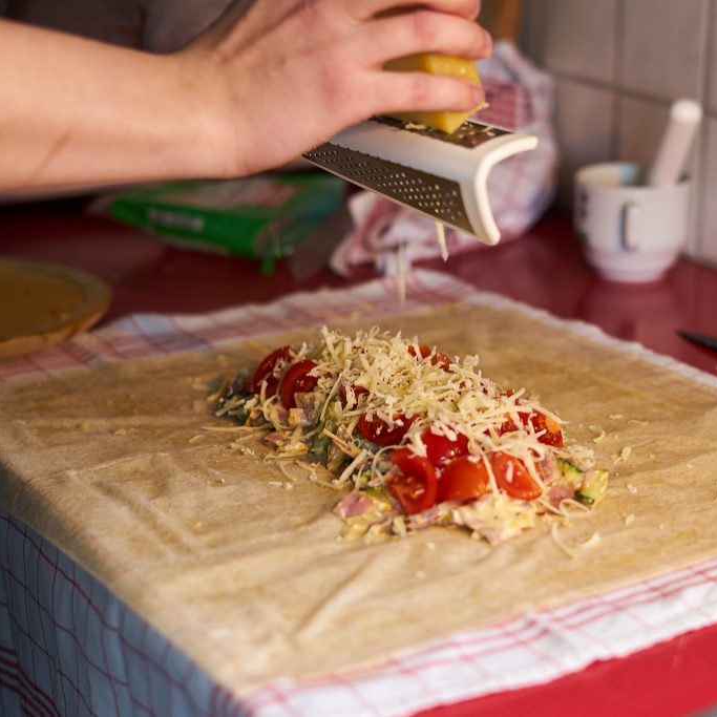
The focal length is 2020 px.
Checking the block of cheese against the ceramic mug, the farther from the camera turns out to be the ceramic mug.
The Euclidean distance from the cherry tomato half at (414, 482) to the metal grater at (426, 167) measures 0.182 m.
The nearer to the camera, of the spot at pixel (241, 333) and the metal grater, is the metal grater.
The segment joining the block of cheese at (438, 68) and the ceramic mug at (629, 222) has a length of 0.485 m.
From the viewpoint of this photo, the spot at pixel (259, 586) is 1.093 m away.
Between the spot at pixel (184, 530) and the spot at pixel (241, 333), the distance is 0.388 m.
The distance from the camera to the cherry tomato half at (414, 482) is 1.170 m.
